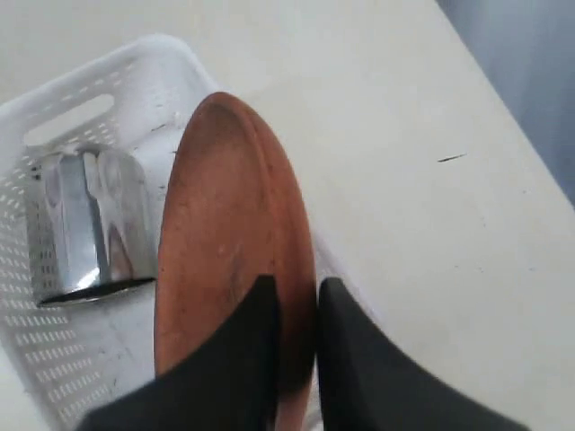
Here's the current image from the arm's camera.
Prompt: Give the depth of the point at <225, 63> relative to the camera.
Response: 13.6 inches

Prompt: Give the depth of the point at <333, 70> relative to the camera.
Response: 14.1 inches

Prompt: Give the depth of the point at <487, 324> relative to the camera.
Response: 13.0 inches

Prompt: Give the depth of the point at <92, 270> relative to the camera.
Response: 10.6 inches

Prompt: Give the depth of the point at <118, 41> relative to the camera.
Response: 13.3 inches

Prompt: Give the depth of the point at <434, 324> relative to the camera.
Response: 12.7 inches

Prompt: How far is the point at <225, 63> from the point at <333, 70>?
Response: 3.4 inches

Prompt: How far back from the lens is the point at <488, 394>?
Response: 12.5 inches

